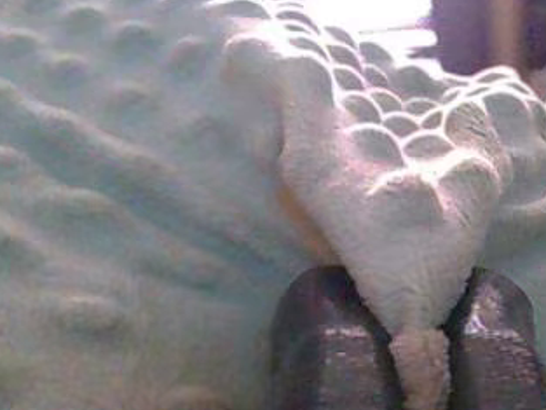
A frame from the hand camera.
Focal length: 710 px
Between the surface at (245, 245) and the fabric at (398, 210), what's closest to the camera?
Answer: the fabric at (398, 210)
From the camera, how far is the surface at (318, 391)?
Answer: 64 millimetres
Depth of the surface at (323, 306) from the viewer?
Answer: 79 millimetres
